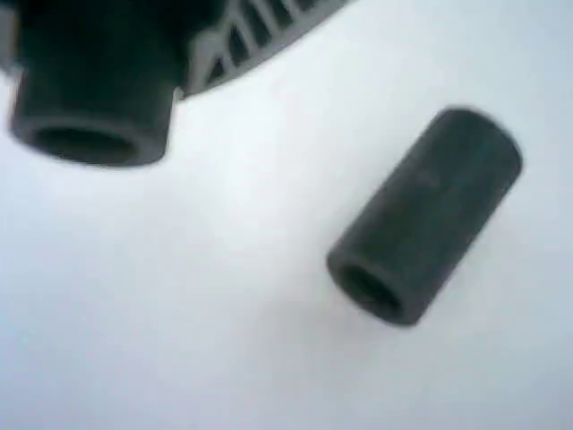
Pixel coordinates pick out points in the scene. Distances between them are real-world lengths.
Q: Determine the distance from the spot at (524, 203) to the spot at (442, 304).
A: 5.3 centimetres
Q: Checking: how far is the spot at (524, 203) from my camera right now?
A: 16.3 centimetres
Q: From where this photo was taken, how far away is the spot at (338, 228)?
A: 16.9 centimetres
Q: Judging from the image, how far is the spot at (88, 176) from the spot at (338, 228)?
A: 10.6 centimetres
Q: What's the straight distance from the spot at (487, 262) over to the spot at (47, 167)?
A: 18.7 centimetres
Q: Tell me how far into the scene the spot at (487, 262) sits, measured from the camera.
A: 17.1 centimetres
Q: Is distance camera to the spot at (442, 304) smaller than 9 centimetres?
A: no
